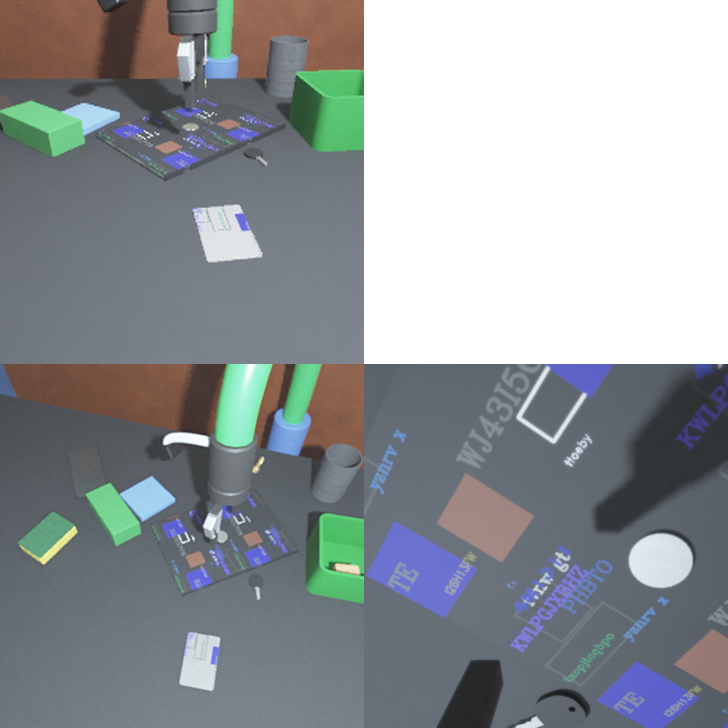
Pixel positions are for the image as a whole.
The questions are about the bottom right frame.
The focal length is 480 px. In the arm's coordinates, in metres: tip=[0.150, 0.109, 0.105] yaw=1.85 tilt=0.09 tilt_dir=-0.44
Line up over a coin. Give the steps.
Coin: at (660, 559)
Where the gripper would land: (625, 577)
Offset right in the image ≈ 0.014 m
Offset up in the image ≈ 0.010 m
Image right, in the arm's axes = (cos(yaw), sin(yaw)) = (cos(1.85), sin(1.85)) = (-0.276, 0.961)
Image up, in the arm's axes = (-sin(yaw), cos(yaw)) = (-0.961, -0.276)
Move = offset right * image right + offset up * image up = 0.014 * (-0.276, 0.961) + 0.010 * (-0.961, -0.276) = (-0.013, 0.011) m
New position = tip + move = (0.150, 0.109) + (-0.013, 0.011) = (0.137, 0.120) m
Length of the move = sqrt((-0.013)^2 + 0.011^2) = 0.017 m
Lined up before moving (within 0.02 m)? 0.017 < 0.02, so yes
